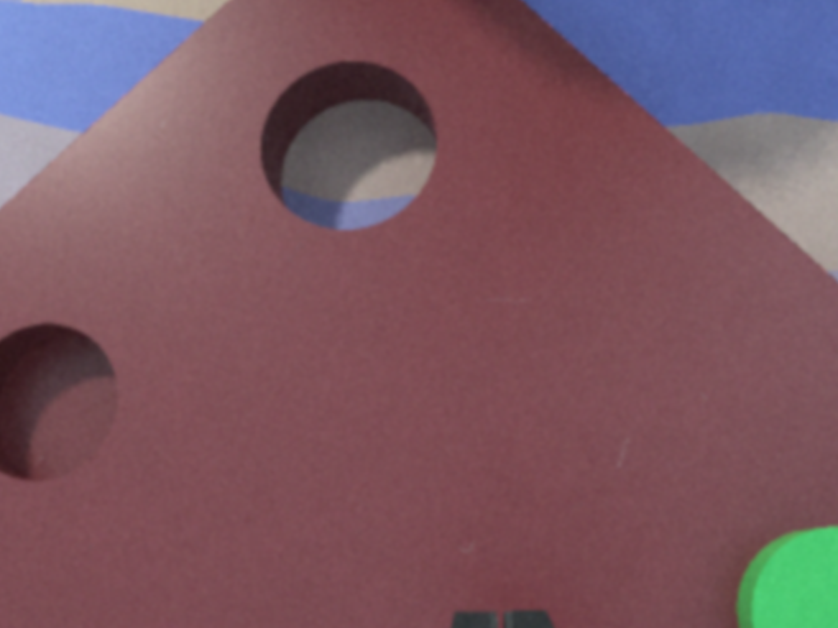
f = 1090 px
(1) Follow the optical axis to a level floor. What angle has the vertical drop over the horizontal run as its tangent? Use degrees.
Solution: 76
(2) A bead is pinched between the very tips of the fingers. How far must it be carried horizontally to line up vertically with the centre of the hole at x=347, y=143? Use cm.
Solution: 9.3
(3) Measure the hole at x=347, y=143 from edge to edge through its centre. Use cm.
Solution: 3.5
